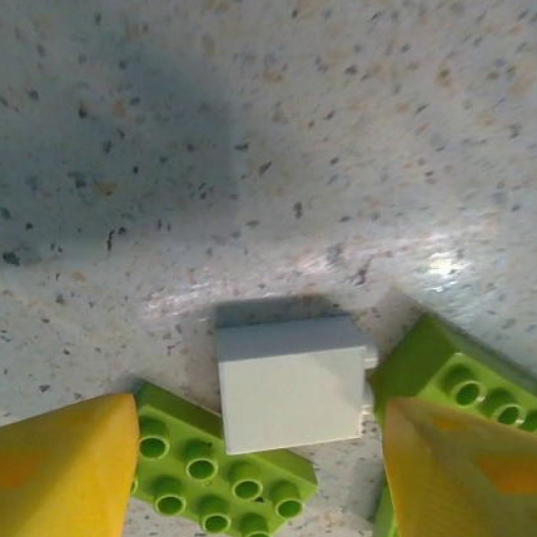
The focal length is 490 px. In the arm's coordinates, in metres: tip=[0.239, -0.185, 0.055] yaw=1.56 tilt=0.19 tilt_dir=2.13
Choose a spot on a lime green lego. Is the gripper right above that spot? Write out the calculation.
Lime green lego: at (240, 497)
Going straight down, the gripper lands at: (234, 310)
Offset right in the picture ~ 0.000 m
Offset up in the picture ~ -0.056 m
Picture right, in the arm's axes = (cos(yaw), sin(yaw)) = (cos(1.56), sin(1.56)) = (0.011, 1.000)
Picture up, in the arm's axes = (-sin(yaw), cos(yaw)) = (-1.000, 0.011)
Move = offset right * picture right + offset up * picture up = 0.000 * (0.011, 1.000) + (-0.056) * (-1.000, 0.011) = (0.056, -0.001) m
New position = tip + move = (0.239, -0.185) + (0.056, -0.001) = (0.295, -0.186) m
Length of the move = sqrt(0.056**2 + (-0.001)**2) = 0.056 m
Lined up (within 0.02 m)? 0.056 >= 0.02, so no
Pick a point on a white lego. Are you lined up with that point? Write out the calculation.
White lego: at (293, 387)
Going straight down, the gripper lands at: (234, 310)
Offset right in the picture ~ 0.014 m
Offset up in the picture ~ -0.016 m
Picture right, in the arm's axes = (cos(yaw), sin(yaw)) = (cos(1.56), sin(1.56)) = (0.011, 1.000)
Picture up, in the arm's axes = (-sin(yaw), cos(yaw)) = (-1.000, 0.011)
Move = offset right * picture right + offset up * picture up = 0.014 * (0.011, 1.000) + (-0.016) * (-1.000, 0.011) = (0.016, 0.014) m
New position = tip + move = (0.239, -0.185) + (0.016, 0.014) = (0.255, -0.171) m
Length of the move = sqrt(0.016**2 + 0.014**2) = 0.021 m
Lined up (within 0.02 m)? 0.021 >= 0.02, so no
